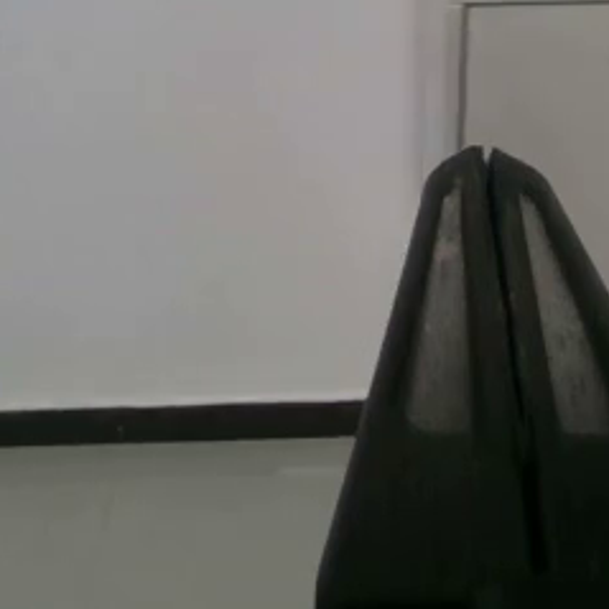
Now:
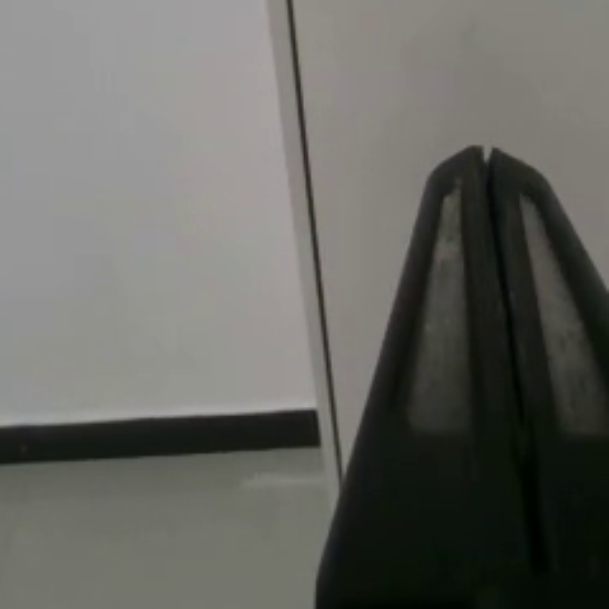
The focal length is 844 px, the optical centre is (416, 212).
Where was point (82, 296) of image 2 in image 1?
[189, 286]
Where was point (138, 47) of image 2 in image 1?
[262, 56]
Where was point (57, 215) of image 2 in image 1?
[173, 210]
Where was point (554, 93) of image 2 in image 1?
out of view
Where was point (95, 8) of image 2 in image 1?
[226, 21]
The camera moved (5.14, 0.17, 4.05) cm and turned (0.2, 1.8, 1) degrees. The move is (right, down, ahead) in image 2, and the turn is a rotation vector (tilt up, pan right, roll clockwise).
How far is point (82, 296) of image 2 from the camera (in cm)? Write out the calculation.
Match in image 1: (189, 286)
Lens distortion: small
Without the rotation = (189, 286) rotated by (-0.2, -1.8, -1) degrees = (162, 294)
Shift in x = 162 - 82 = 80 px
Pixels from centre = 162 - 416 = -254 px
Depth = (focal length · move right - pixels from centre · move ahead) / shift = (844 · 5.14 - (-254) · 4.05) / 80 = (4338.16 - (-1028.7)) / 80 = 5366.86 / 80 = 67.1 cm
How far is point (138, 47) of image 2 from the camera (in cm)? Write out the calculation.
Match in image 1: (262, 56)
Lens distortion: small
Without the rotation = (262, 56) rotated by (-0.2, -1.8, -1) degrees = (232, 61)
Shift in x = 232 - 138 = 94 px
Pixels from centre = 232 - 416 = -184 px
Depth = (focal length · move right - pixels from centre · move ahead) / shift = (844 · 5.14 - (-184) · 4.05) / 94 = (4338.16 - (-745.2)) / 94 = 5083.36 / 94 = 54.1 cm
